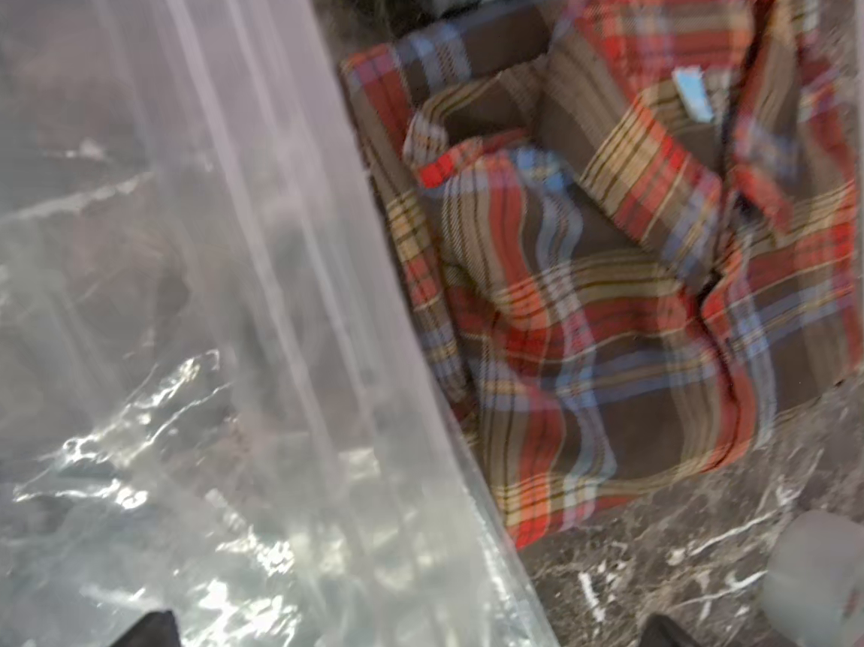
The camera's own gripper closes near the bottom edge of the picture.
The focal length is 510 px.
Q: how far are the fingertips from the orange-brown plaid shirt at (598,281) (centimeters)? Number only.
18.9
